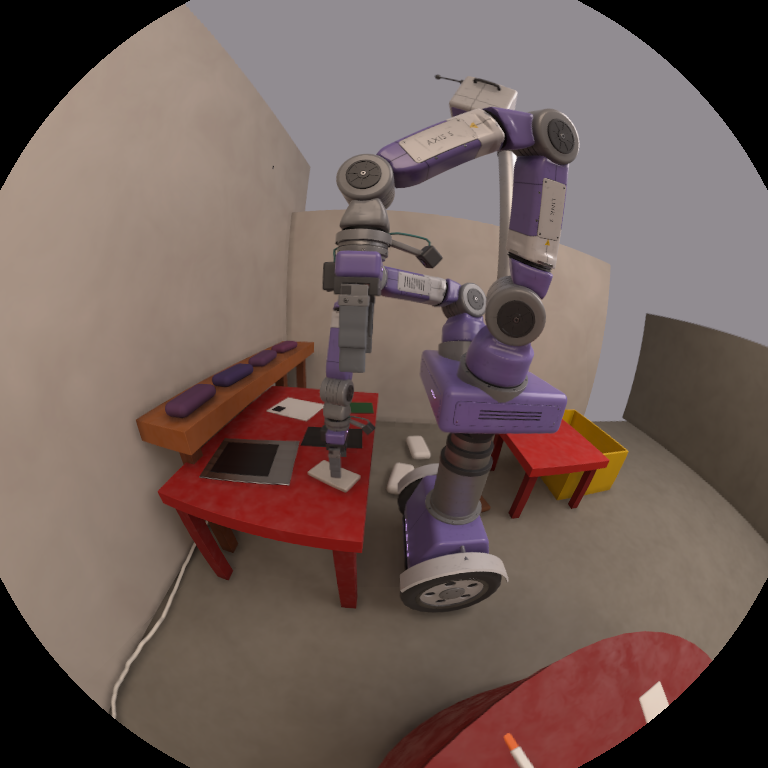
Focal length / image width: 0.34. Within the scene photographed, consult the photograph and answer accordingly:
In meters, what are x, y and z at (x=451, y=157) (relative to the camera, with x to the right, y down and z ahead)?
(0.083, -0.278, 0.224)

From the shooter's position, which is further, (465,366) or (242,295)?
(242,295)

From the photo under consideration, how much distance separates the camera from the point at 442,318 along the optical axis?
189.1cm

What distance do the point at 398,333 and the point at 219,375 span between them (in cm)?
134.5

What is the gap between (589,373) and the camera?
6.531 feet

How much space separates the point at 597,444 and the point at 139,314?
8.646ft

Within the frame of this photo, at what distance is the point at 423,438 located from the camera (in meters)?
1.940

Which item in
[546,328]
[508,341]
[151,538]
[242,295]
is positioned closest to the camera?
[508,341]

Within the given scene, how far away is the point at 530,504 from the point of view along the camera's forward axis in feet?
4.007

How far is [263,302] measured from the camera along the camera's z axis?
1.487 m

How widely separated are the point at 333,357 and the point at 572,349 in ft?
7.480

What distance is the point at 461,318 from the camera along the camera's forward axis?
27.60 inches

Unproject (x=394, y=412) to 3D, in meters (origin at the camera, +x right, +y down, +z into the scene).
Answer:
(0.087, 0.237, 2.149)

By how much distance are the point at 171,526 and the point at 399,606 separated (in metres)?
0.938

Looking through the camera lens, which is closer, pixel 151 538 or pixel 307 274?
pixel 151 538

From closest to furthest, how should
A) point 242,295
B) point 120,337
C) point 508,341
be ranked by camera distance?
point 508,341 → point 120,337 → point 242,295

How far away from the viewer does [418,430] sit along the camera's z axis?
2058 millimetres

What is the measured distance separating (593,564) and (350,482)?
1.259 meters

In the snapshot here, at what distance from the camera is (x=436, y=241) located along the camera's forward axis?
5.582 ft

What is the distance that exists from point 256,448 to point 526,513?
136.9 cm

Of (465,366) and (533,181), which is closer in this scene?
(533,181)

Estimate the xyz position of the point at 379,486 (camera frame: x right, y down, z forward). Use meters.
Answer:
(-0.026, 0.583, 1.395)

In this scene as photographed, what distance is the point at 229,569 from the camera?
0.716 m
